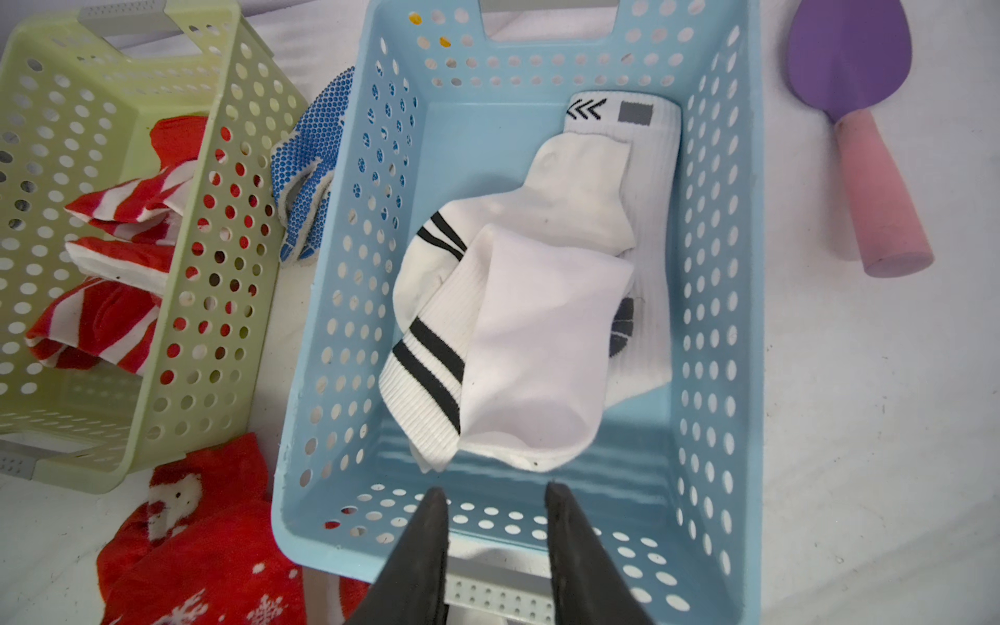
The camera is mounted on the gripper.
Prompt: Is the pink handle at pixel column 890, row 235 found on the right side of the jaws from the camera's view? Return JSON.
Response: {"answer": true}

Prompt: fingers -> the white sock at pixel column 633, row 118: lateral, vertical, depth? Measure in mm. Return JSON. Positive means left and up and forward.
Response: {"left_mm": -93, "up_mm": 87, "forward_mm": 206}

Prompt: In which direction and by how much should the end effector translate sideways to align with the blue basket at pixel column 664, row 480? Measure in mm. Return JSON. Count left as positive.
Response: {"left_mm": -103}

